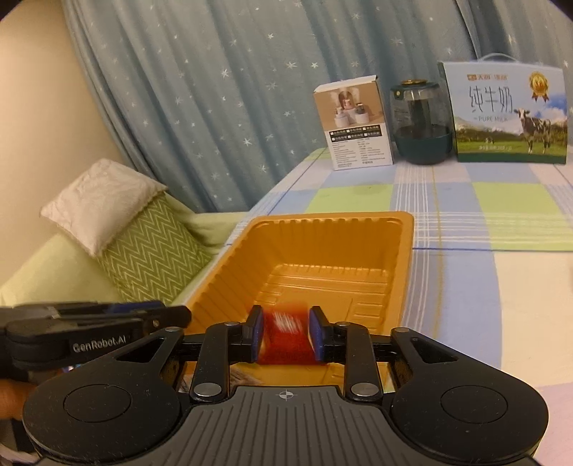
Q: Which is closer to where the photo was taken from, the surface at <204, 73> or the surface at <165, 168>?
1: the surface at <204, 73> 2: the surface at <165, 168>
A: 1
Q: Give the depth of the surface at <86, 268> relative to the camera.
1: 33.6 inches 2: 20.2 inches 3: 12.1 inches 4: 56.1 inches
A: 1
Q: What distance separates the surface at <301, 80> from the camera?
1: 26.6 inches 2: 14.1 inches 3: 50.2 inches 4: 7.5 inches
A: 1
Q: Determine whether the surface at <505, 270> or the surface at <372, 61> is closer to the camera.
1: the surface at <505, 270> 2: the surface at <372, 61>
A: 1
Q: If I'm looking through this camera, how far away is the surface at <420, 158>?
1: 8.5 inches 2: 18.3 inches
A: 2
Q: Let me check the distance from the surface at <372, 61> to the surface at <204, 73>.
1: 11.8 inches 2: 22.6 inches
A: 2
